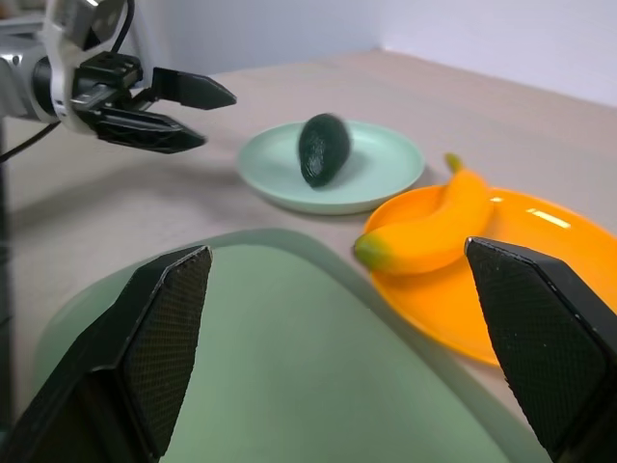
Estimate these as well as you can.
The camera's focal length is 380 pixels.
Of the banana near 425,245 and the avocado near 324,144, the lower depth value goes to the banana.
Measured across, the avocado near 324,144 comes to 0.05 m.
The banana near 425,245 and the avocado near 324,144 sit about 0.15 m from each other.
In real life, the avocado near 324,144 is about 0.07 m long.
